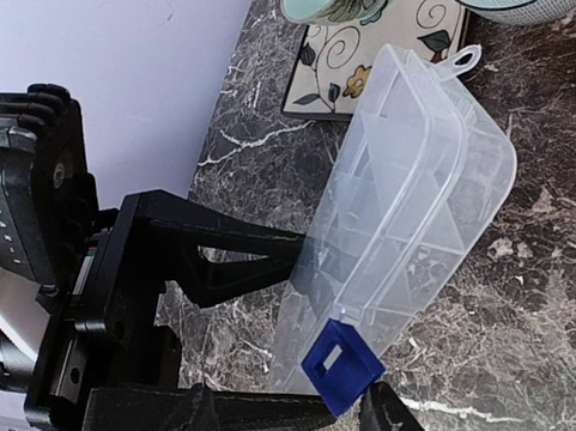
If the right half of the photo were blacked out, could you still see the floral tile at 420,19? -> No
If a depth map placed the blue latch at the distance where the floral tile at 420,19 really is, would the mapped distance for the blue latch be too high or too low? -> Too high
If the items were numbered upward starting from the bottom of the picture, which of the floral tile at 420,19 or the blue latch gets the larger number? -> The floral tile
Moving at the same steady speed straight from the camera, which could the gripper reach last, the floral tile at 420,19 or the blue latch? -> The floral tile
